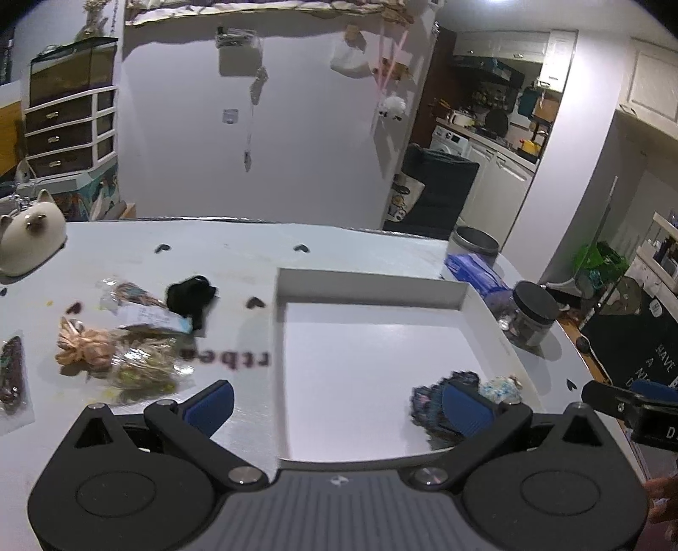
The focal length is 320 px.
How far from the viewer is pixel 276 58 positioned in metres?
0.825

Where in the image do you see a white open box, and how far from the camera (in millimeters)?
(373, 286), 476 millimeters

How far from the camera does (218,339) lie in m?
0.384

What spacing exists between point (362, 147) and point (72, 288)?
1.081 metres

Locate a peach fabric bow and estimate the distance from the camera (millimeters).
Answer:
(83,349), 286 millimeters

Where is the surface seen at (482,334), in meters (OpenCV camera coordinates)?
(0.227, 0.039, 0.462)

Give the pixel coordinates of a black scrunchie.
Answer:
(190,294)

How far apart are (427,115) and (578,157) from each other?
6.661ft

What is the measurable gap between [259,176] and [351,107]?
17.46 inches

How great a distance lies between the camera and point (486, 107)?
2.492 meters

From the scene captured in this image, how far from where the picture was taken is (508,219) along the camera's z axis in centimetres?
191.8

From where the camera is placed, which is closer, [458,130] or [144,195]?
[144,195]

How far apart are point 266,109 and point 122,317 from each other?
3.186 ft

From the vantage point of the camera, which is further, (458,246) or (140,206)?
(140,206)

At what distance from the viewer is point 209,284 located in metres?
0.417

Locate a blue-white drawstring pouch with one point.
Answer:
[501, 388]

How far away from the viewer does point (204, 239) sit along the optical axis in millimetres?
544

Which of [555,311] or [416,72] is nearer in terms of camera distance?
[555,311]

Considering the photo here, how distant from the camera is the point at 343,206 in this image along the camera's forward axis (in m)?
1.275

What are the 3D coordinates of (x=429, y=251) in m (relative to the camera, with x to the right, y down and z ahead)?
(0.200, -0.129, 0.667)

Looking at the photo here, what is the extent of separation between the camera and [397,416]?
0.346 meters
